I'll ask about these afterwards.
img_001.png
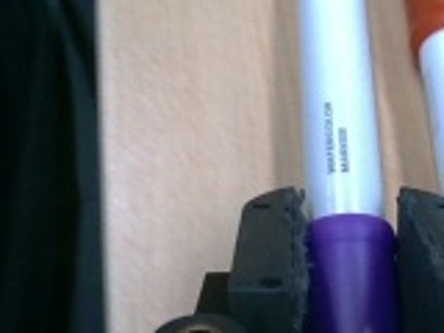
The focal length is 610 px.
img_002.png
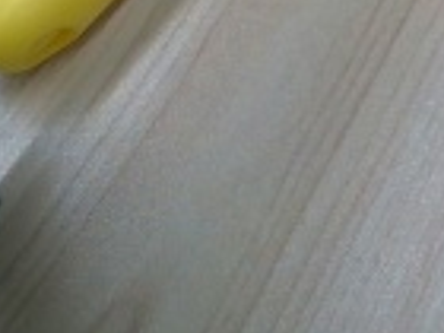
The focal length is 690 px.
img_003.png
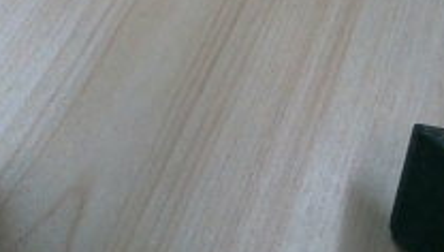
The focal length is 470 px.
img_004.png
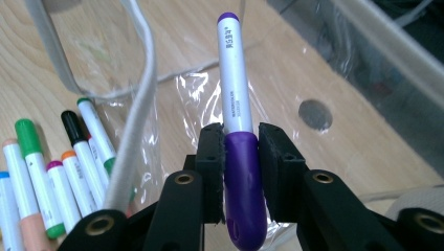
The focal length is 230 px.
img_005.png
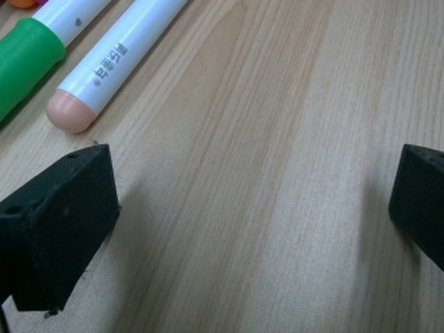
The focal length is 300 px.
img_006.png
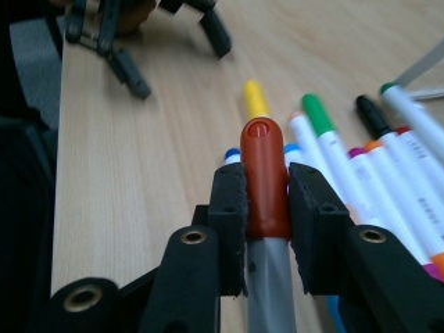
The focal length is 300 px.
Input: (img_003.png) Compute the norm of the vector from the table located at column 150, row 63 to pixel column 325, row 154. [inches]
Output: 1.8 in
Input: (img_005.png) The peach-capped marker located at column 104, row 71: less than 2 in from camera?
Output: No
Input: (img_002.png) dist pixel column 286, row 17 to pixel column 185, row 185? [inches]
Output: 1.2 in
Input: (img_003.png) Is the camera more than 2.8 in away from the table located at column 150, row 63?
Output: Yes
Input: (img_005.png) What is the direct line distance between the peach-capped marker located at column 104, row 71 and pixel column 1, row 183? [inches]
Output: 2.0 in
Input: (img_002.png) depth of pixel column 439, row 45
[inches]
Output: 4.1 in
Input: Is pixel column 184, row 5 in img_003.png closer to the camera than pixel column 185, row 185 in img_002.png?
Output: No
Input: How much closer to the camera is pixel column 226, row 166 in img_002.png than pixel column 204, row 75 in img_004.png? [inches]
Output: 8.7 in
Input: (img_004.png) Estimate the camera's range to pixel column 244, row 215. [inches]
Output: 3.2 in
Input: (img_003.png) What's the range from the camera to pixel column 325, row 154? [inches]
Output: 4.3 in
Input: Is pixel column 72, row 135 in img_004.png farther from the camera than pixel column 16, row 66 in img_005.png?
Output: Yes
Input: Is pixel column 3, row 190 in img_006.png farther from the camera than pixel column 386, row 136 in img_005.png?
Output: Yes
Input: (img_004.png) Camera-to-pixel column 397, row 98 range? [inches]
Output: 14.0 in
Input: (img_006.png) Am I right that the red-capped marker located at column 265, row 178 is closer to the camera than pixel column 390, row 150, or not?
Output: Yes
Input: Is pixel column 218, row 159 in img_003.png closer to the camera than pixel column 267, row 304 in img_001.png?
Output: No
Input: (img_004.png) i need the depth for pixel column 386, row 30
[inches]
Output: 3.7 in
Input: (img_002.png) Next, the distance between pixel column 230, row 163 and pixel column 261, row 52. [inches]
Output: 0.7 in
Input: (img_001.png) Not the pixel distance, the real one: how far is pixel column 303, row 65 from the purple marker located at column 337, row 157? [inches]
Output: 0.8 in
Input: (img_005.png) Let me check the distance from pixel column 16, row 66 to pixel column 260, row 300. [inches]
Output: 4.4 in
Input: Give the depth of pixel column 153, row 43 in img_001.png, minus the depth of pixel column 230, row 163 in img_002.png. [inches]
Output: 1.6 in
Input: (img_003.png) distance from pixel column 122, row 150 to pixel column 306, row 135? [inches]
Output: 1.6 in
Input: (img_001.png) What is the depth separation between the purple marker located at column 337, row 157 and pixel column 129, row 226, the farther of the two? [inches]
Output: 1.1 in
